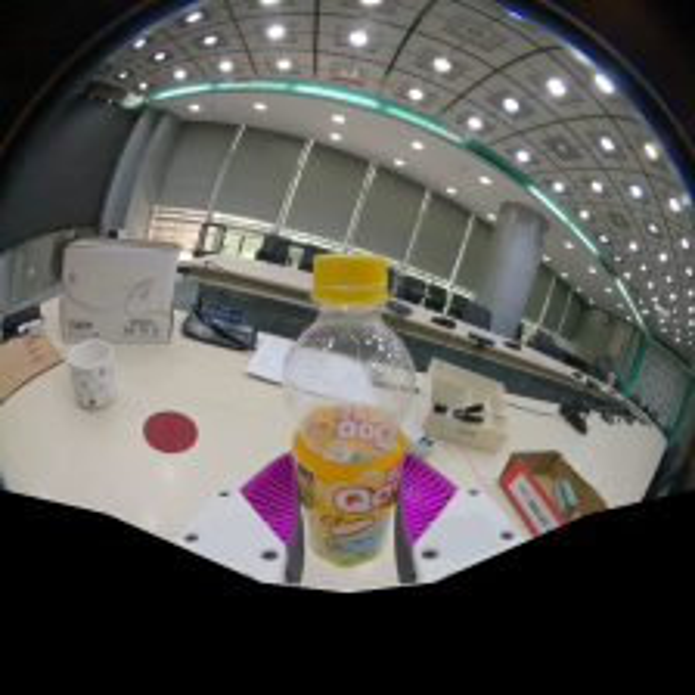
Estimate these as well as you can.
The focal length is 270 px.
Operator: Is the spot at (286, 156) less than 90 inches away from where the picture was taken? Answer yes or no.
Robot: no
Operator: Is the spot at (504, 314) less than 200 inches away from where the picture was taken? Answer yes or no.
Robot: yes
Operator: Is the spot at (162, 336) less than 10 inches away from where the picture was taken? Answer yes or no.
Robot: no
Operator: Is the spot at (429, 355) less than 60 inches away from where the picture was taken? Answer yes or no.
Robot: no
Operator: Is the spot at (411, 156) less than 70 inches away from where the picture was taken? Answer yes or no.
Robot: no
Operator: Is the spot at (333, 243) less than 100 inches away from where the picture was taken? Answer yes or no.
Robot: no
